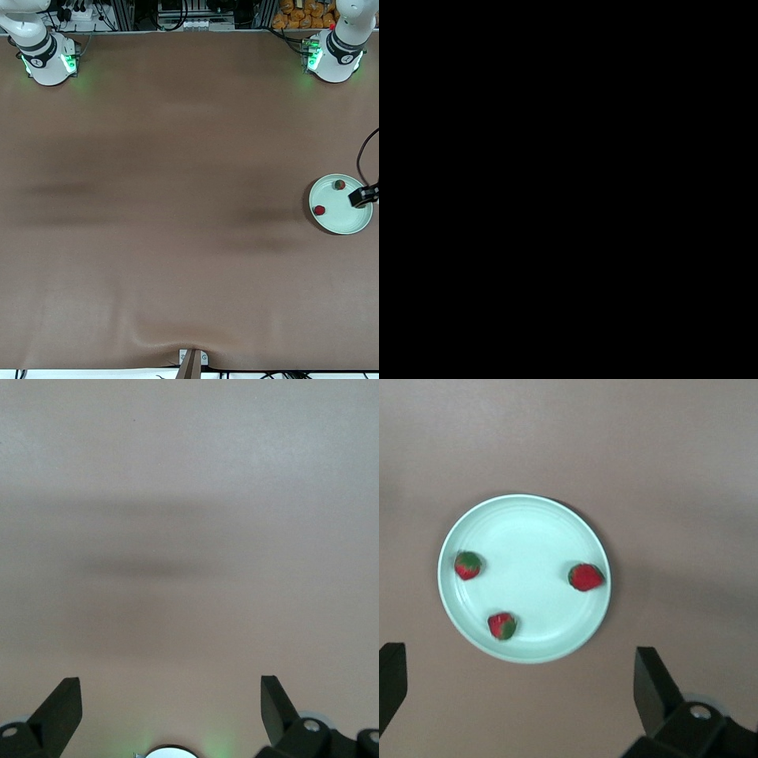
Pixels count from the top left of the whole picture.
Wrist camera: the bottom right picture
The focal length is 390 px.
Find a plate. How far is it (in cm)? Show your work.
Pixel: (527, 543)
Opposite edges: (437, 579), (611, 579)
Span in pixels = 611 - 437 = 174 px
True span ≈ 19.9 cm
Distance from the camera = focal length · true span / span in pixels = 390 · 19.9 / 174 = 44.6 cm
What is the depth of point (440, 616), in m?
0.491
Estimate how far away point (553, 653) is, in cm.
45.4
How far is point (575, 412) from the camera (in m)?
0.426
